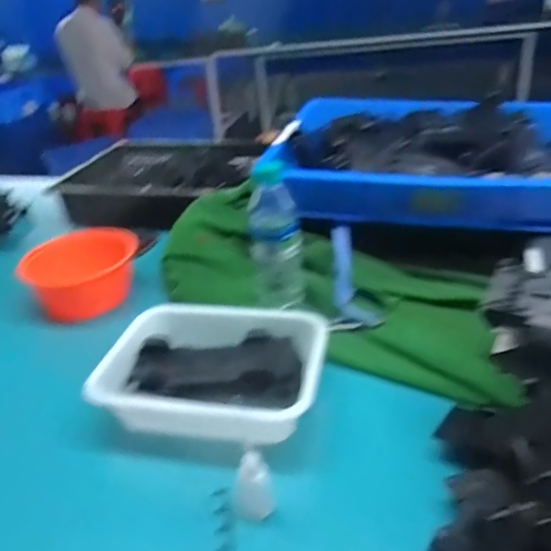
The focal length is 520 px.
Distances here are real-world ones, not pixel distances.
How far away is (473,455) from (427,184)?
0.357m

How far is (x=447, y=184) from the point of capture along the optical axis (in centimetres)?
68.7

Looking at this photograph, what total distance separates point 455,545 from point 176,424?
0.293 meters

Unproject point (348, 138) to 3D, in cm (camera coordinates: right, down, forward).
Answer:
(11.9, -22.5, 84.5)

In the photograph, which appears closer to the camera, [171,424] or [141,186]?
[171,424]

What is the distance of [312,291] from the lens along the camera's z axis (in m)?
0.744

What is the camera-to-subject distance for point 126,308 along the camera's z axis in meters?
0.824

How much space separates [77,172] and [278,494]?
2.990 ft

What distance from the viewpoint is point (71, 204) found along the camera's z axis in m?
1.071

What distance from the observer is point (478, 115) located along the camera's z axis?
2.773 feet

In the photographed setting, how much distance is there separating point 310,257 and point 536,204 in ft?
1.035

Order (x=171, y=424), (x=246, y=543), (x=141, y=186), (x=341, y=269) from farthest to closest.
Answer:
(x=141, y=186), (x=341, y=269), (x=171, y=424), (x=246, y=543)

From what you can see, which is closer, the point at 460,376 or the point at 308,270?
the point at 460,376

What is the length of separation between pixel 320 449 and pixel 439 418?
0.409 ft

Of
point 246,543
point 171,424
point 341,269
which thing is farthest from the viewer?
point 341,269

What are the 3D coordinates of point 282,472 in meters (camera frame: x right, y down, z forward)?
(0.007, 0.193, 0.504)

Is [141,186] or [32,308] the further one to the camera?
[141,186]

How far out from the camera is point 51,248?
2.681ft

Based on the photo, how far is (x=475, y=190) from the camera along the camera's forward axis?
69.0 centimetres

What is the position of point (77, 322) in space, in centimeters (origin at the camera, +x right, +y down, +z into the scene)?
(-30.2, 7.2, 78.8)

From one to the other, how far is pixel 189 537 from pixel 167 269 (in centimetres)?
42.9

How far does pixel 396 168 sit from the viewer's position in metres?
0.746

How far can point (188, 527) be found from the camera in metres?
0.468
